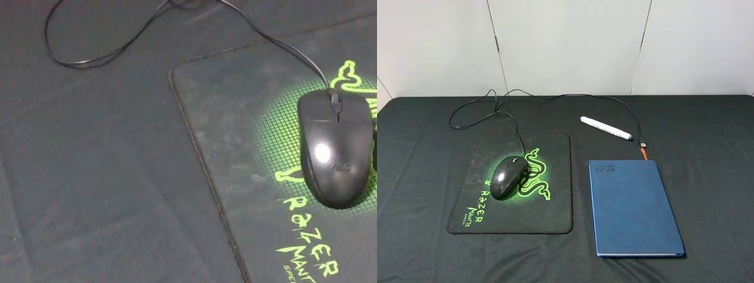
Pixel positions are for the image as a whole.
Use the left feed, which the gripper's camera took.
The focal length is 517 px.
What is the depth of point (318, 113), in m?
0.41
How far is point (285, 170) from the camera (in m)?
0.42
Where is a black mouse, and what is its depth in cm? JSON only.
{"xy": [334, 148], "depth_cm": 39.3}
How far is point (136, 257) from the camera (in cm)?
39.2
